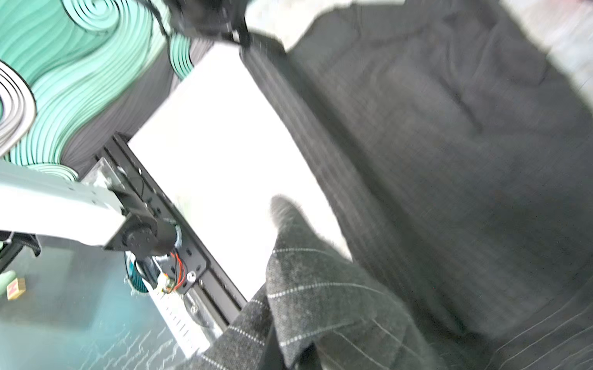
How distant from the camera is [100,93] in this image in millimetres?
542

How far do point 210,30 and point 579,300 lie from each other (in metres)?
0.544

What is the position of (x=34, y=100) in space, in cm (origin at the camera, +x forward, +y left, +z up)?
(46.8, 49.5, 14.9)

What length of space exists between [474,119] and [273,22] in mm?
446

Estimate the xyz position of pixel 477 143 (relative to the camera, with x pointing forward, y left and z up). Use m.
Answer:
(0.408, -0.274, 0.060)

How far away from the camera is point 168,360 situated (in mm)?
424

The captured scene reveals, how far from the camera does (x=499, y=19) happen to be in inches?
18.21

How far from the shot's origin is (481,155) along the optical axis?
40.2 centimetres

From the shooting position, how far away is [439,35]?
0.480 m

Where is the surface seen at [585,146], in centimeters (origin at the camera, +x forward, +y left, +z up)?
(37.9, -40.2, 5.1)

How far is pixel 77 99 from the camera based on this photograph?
51.9 cm

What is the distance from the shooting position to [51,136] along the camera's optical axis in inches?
20.54

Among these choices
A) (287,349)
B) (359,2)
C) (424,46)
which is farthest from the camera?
(359,2)

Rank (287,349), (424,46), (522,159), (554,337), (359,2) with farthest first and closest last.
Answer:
1. (359,2)
2. (424,46)
3. (522,159)
4. (554,337)
5. (287,349)

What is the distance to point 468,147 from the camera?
40.8cm

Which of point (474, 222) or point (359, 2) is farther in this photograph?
point (359, 2)

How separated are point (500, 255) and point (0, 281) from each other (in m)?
0.943

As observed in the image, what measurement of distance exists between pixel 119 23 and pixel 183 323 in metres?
0.547

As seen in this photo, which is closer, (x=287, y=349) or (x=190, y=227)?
(x=287, y=349)

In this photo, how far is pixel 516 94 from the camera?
0.420 metres

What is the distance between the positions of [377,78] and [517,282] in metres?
0.356

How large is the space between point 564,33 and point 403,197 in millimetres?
362
